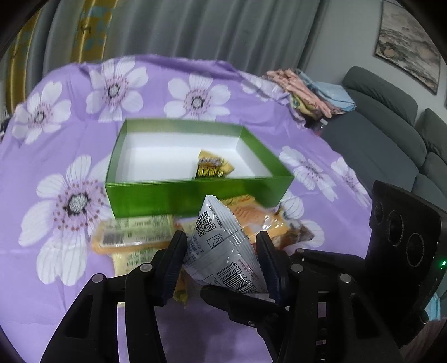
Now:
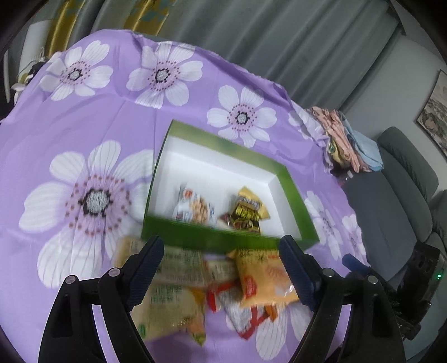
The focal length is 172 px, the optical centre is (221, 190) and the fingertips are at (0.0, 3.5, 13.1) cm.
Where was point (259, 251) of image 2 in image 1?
[228, 199]
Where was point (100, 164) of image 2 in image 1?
[76, 175]
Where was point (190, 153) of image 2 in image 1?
[151, 143]
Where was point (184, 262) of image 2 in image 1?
[154, 225]
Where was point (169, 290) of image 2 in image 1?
[142, 253]
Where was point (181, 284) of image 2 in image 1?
[151, 244]
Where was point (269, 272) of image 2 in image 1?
[238, 212]
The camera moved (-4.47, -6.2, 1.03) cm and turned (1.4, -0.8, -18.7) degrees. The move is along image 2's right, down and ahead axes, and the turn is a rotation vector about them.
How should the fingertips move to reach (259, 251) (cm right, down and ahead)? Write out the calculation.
Match in image 1: (228, 199)
Lens distortion: too large to triangulate
Depth by eye ≈ 21.7 cm
Right of the camera ≈ 5.0 cm
Down from the camera ≈ 8.2 cm
From the fingertips = (right, down, depth) − fingertips = (5.0, 8.2, 21.7) − (0.0, 3.5, 13.1) = (5.0, 4.7, 8.6) cm
If I closed now, would that point be between the fingertips? no
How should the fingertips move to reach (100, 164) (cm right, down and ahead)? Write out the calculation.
Match in image 1: (76, 175)
Lens distortion: too large to triangulate
Depth by eye ≈ 22.1 cm
Right of the camera ≈ -19.3 cm
Down from the camera ≈ -4.1 cm
From the fingertips = (right, down, depth) − fingertips = (-19.3, -4.1, 22.1) − (0.0, 3.5, 13.1) = (-19.3, -7.6, 9.0) cm
If I closed now, would that point be between the fingertips? no
